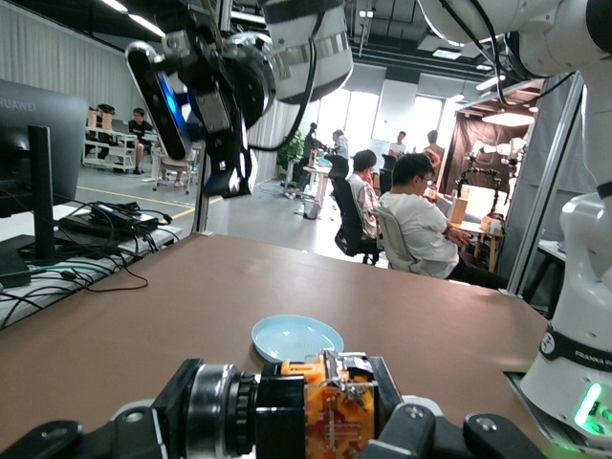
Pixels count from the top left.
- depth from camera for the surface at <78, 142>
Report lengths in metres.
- Its depth is about 1.140 m.
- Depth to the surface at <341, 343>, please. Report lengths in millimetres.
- Looks like 751 mm.
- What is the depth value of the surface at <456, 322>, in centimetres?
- About 101.9 cm.
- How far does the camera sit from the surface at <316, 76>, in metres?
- Looks like 0.389 m.
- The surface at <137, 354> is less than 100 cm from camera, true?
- yes
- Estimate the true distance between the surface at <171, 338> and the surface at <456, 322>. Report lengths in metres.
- Roughly 0.741 m in a straight line.
